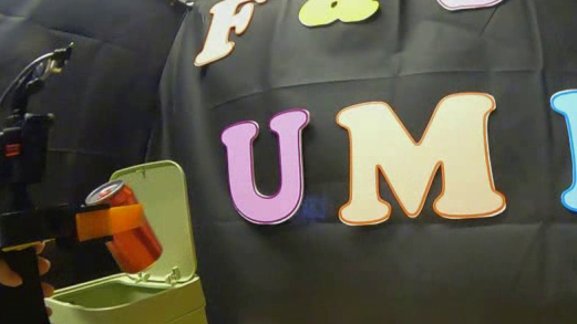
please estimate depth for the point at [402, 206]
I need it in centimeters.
Approximately 74.2 cm.

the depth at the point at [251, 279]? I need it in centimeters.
Approximately 94.3 cm.

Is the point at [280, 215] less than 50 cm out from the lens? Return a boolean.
False

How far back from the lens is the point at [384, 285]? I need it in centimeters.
Approximately 73.7 cm.

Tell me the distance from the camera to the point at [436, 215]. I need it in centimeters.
Approximately 69.9 cm.

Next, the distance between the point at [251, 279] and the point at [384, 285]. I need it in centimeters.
Approximately 38.9 cm.

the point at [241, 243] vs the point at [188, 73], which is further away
The point at [188, 73].

